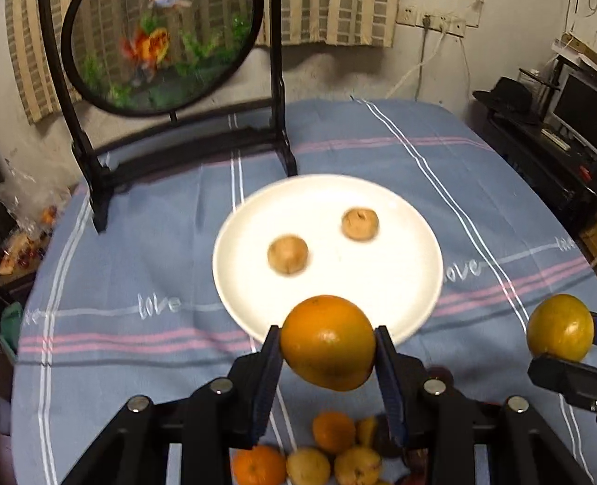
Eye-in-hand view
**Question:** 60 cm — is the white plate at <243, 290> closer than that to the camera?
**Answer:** yes

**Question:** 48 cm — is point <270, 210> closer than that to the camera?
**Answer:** yes

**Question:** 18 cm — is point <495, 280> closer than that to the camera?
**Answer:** no

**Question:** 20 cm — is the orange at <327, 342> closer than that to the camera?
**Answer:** yes

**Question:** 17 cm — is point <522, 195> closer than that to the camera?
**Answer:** no

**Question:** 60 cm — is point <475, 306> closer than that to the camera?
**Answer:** yes

